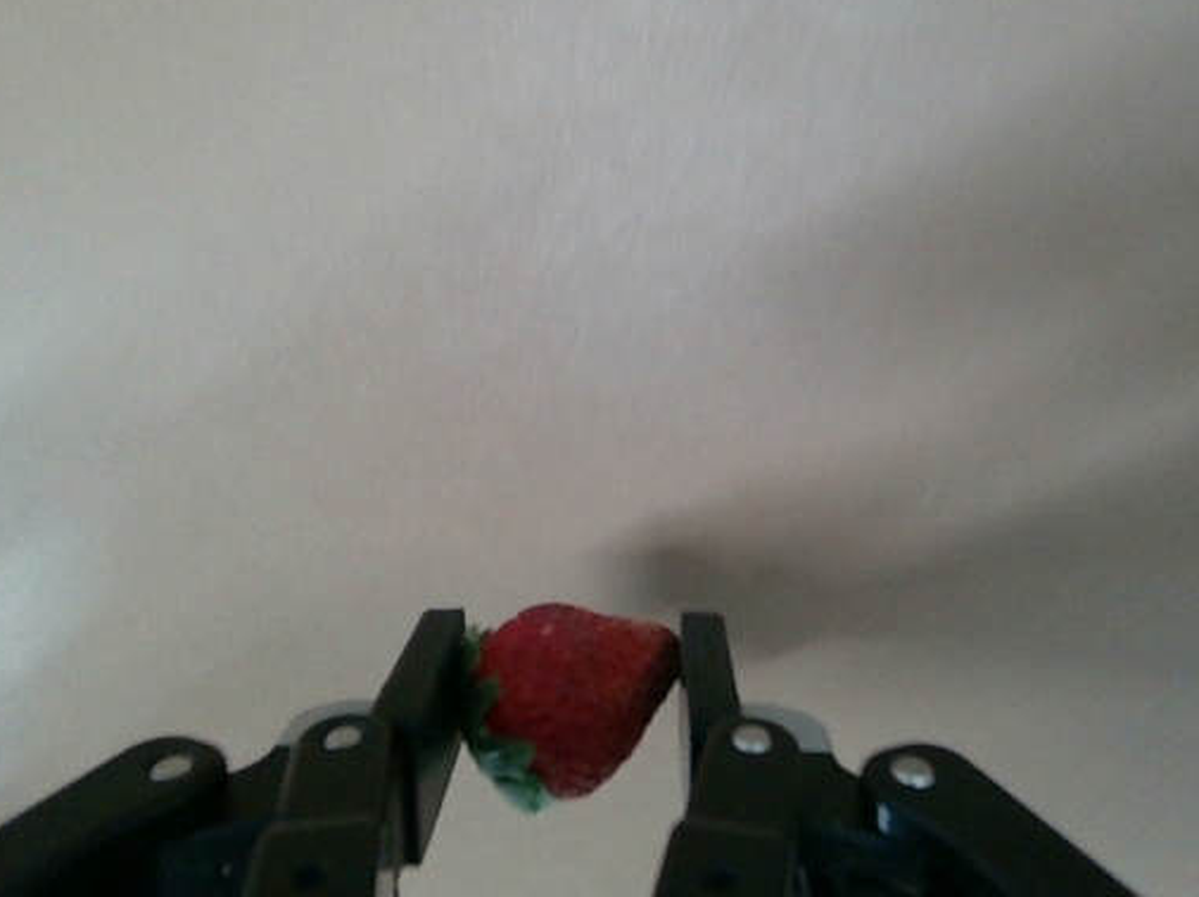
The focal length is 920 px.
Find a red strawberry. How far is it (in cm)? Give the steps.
Location: (571, 682)
Opposite edges: (471, 705), (654, 710)
Span in pixels = √((654 − 471)² + (710 − 705)²) = 183 px
True span ≈ 2.8 cm
Depth = focal length × true span / span in pixels = 920 × 2.8 / 183 = 14.1 cm
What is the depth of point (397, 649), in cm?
22.4
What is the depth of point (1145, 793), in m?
0.17
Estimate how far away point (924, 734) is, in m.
0.18
